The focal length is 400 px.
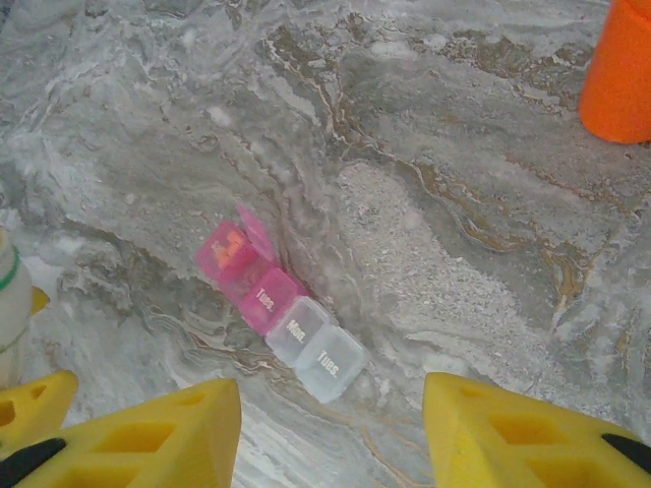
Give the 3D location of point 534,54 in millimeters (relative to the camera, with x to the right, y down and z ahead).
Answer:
(135, -124, 256)

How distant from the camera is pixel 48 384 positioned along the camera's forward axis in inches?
6.78

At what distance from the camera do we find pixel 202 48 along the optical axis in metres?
0.381

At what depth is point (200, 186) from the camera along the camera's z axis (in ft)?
1.109

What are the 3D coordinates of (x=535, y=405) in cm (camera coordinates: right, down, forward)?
(3.9, 3.0, 7.3)

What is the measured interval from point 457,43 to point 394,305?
0.190 m

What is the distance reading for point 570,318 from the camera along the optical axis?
0.696ft

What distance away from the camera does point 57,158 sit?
1.404 feet

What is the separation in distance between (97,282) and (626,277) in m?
0.395

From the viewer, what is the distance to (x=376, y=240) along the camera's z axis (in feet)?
0.870

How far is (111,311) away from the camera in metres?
0.341

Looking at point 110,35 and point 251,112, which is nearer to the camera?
point 251,112

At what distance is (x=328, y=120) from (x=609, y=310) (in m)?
0.220

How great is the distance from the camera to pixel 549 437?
0.067m

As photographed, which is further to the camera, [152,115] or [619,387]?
[152,115]

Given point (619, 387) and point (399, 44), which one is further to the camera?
point (399, 44)

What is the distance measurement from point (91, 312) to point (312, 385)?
9.19 inches
